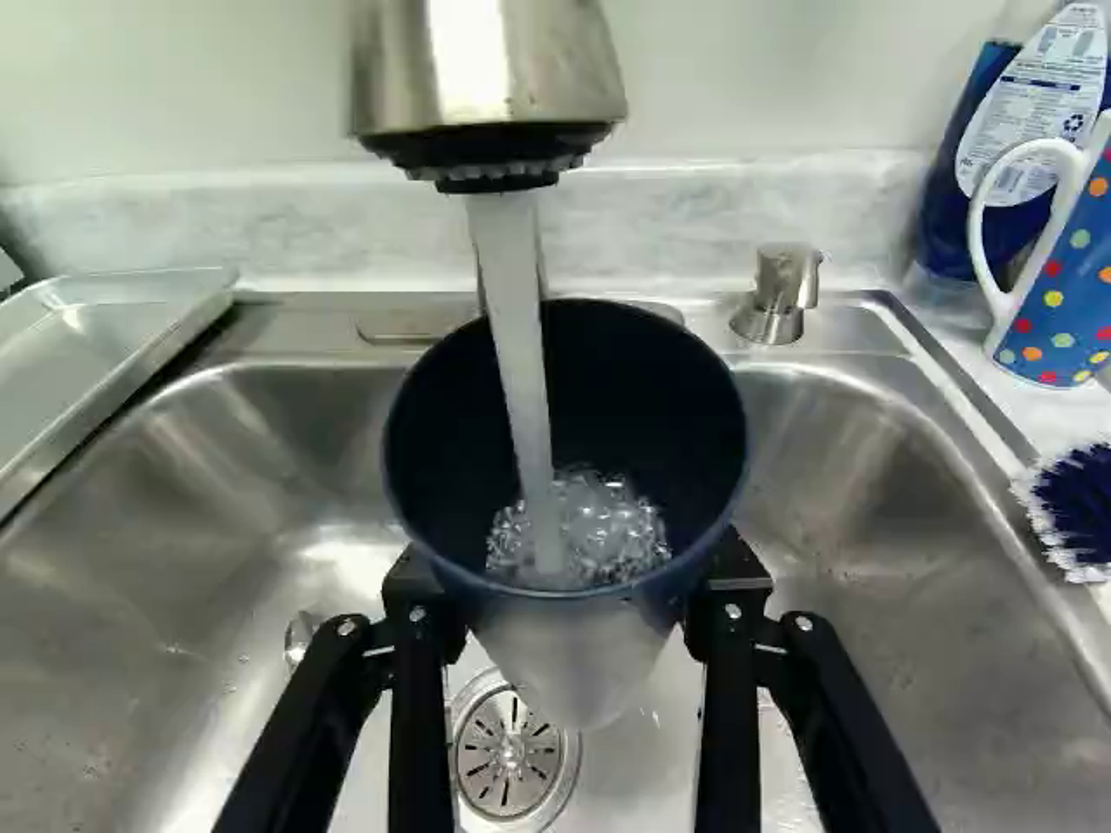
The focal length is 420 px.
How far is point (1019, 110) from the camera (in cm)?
23.7
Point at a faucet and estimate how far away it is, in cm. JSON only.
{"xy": [769, 320], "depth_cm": 30.4}
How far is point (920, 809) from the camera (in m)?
0.076
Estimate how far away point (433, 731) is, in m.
0.093
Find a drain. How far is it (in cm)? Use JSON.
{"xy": [514, 764], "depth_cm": 31.8}
